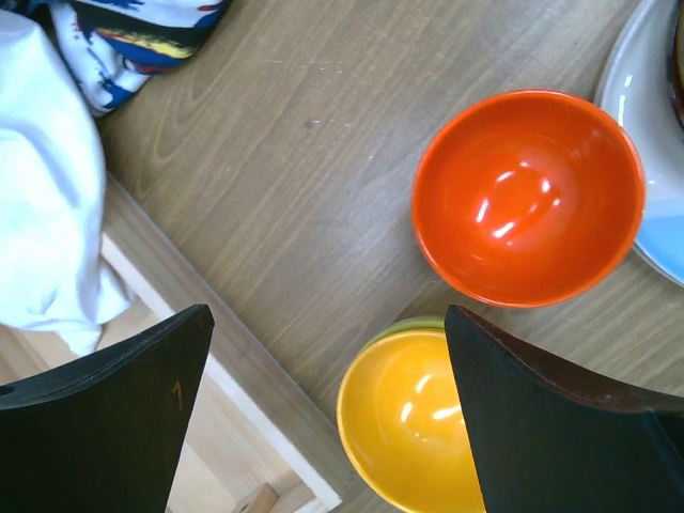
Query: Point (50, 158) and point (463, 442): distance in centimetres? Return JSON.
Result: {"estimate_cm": 34.5}
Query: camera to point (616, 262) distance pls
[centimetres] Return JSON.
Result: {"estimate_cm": 20.5}
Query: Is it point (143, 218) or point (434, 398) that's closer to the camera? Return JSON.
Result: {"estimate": "point (434, 398)"}
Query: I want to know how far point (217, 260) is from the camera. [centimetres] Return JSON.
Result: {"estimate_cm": 34.7}
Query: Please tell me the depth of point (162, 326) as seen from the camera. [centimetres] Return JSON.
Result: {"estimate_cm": 12.0}
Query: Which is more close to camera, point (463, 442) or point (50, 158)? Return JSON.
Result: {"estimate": "point (463, 442)"}
